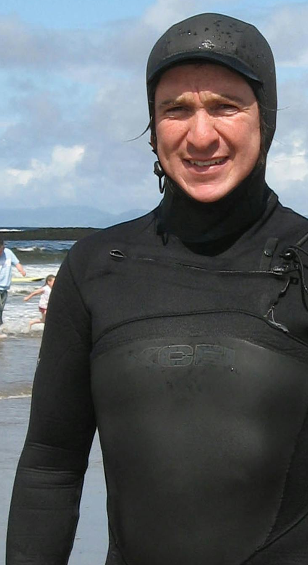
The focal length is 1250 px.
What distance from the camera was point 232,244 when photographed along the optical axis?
7.35 feet

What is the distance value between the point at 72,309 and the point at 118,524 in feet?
1.32

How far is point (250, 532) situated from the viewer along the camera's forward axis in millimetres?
2086

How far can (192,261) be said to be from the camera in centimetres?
223

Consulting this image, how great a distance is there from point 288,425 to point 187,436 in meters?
0.17

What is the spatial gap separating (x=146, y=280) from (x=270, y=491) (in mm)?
438

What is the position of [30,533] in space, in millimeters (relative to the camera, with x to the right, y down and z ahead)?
(-224, 454, 2253)

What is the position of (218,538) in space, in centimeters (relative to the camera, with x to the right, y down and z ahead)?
(11, 43, 209)

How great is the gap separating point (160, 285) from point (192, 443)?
0.29 metres

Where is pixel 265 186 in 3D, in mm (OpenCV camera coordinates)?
(207, -178, 2319)

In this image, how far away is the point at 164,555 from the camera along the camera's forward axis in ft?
6.92

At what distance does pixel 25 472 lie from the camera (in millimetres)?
2304

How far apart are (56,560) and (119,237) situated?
606 millimetres

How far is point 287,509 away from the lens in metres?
2.10

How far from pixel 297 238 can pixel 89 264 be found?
391 mm

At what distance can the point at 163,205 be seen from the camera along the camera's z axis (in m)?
2.35

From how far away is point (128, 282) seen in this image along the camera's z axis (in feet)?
7.38

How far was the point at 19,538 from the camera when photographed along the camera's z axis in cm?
226
